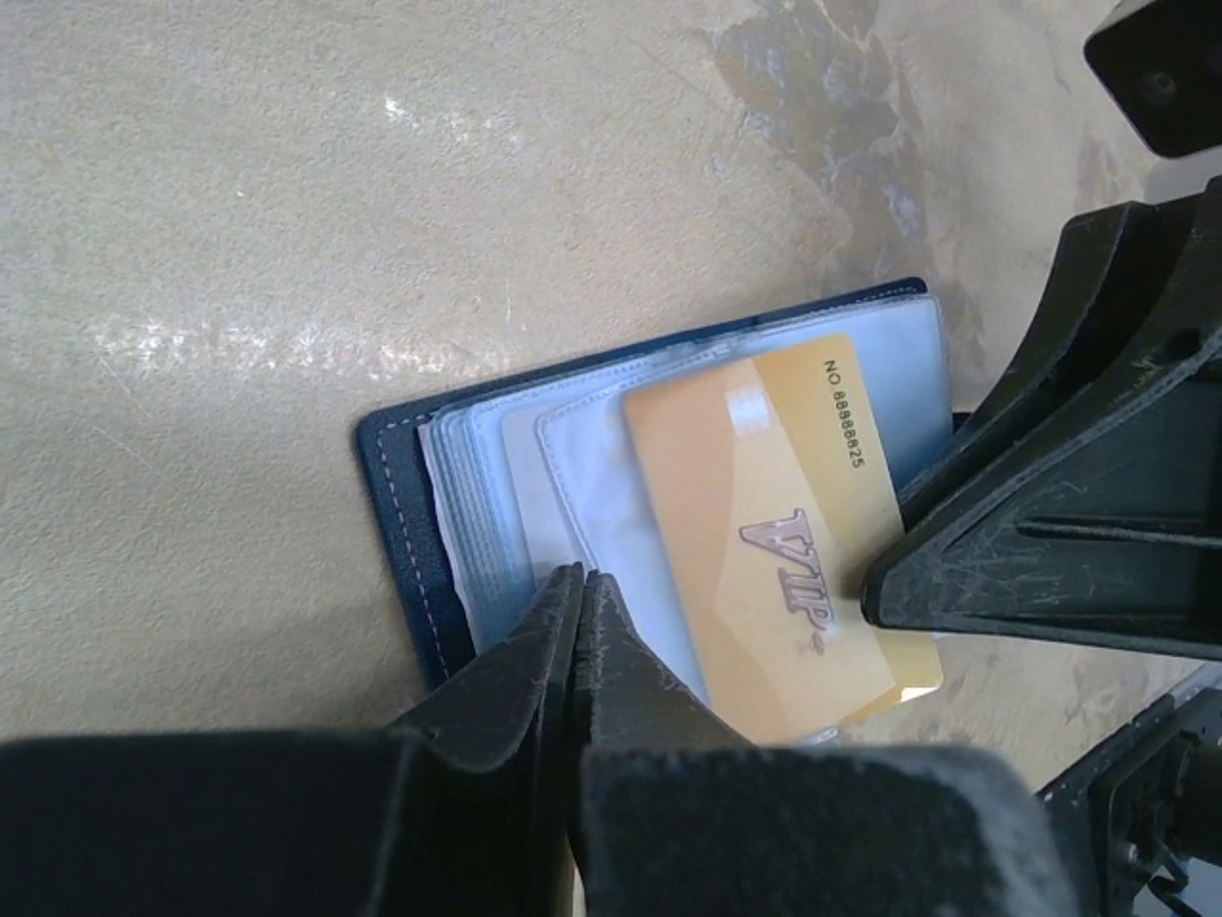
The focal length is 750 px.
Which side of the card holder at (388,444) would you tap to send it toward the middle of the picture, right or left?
left
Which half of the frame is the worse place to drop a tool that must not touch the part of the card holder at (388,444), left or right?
left
